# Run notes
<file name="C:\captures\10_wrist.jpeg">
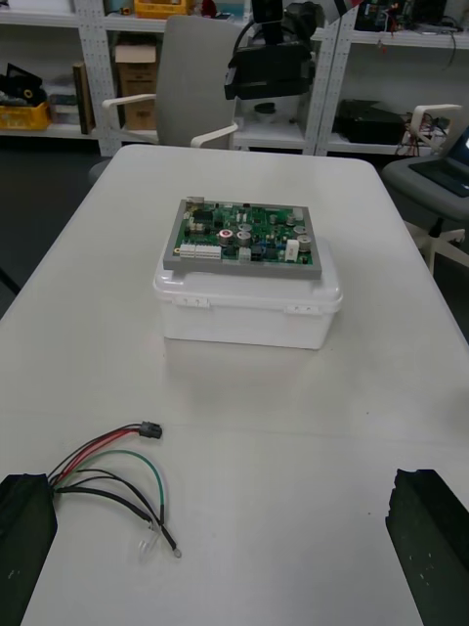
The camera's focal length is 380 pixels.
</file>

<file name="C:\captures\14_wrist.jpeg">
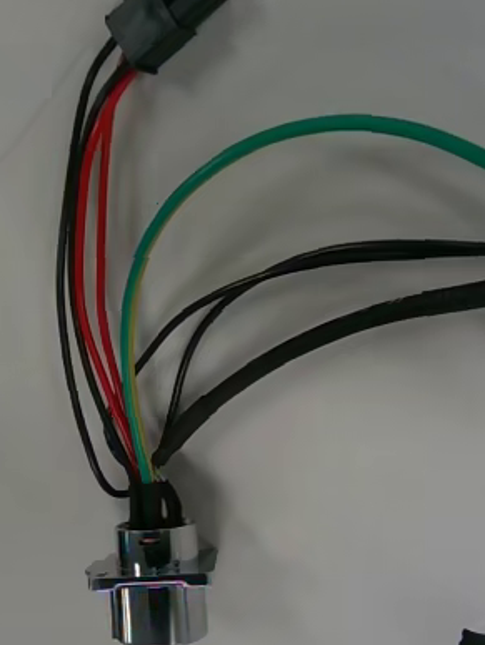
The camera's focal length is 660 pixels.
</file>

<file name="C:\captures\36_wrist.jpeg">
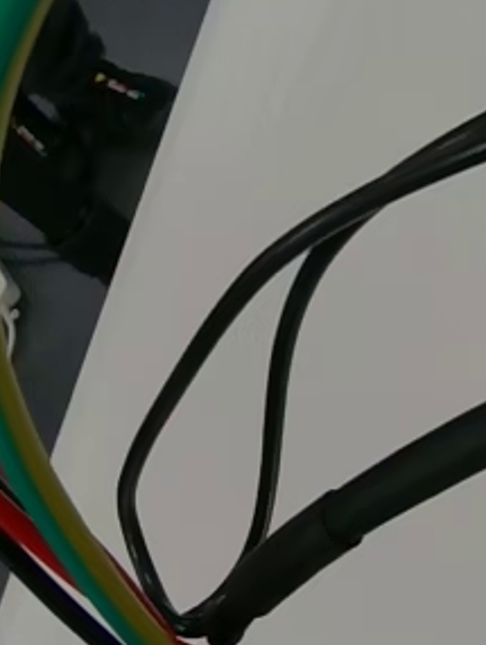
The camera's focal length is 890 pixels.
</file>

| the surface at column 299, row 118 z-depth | 14.2 inches |
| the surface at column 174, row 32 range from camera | 49.3 inches |
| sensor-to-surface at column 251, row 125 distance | 14.6 inches |
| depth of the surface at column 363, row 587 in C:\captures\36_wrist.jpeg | 11.2 inches |
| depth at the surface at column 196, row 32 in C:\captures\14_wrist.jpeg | 5.8 inches |
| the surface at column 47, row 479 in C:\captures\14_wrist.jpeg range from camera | 7.6 inches |
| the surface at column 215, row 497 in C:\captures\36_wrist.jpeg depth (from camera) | 12.6 inches |
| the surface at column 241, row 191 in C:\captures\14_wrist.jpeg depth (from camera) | 6.0 inches |
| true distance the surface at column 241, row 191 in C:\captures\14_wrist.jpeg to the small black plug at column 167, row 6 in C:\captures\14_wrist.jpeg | 1.7 inches |
